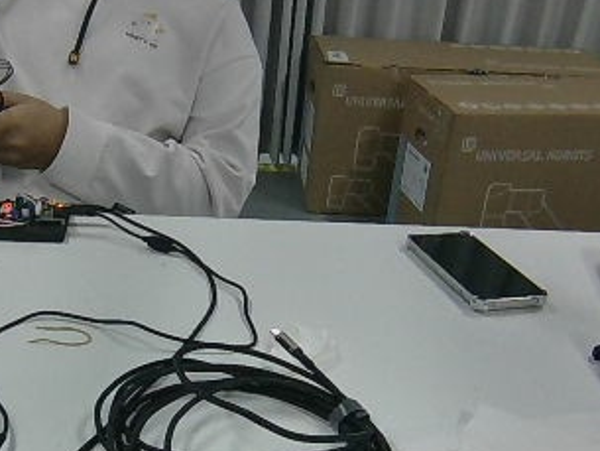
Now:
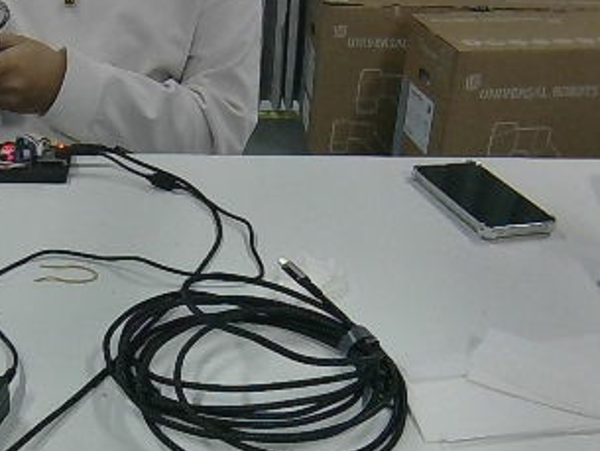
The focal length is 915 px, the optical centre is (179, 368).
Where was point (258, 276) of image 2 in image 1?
[251, 345]
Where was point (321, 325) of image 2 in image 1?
[312, 397]
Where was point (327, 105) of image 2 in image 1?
[325, 160]
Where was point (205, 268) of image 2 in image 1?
[198, 335]
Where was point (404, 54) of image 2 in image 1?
[401, 114]
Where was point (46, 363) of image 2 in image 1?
[36, 429]
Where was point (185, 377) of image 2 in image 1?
[175, 447]
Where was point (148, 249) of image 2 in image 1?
[143, 312]
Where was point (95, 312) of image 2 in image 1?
[87, 377]
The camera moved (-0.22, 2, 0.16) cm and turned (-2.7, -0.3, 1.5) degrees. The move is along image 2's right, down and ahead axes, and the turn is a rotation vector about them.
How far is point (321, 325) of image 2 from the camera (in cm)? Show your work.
Match in image 1: (312, 397)
Lens distortion: small
Corrected for the turn = (312, 397) rotated by (2.7, 0.3, -1.5) degrees = (317, 350)
Disparity in y = 350 - 325 = 25 px
Pixels from centre = 350 - 368 = -18 px
Depth = (focal length × move down - pixels from centre × move ahead) / disparity = (915 × 2 - (-18) × 0.16) / 25 = (1830 - (-2.88)) / 25 = 1832.88 / 25 = 73.3 cm
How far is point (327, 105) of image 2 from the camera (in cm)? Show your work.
Match in image 1: (325, 160)
Lens distortion: small
Corrected for the turn = (325, 160) rotated by (2.7, 0.3, -1.5) degrees = (326, 110)
Disparity in y = 110 - 105 = 5 px, too small to triangulate
Depth ≈ 278.6 cm
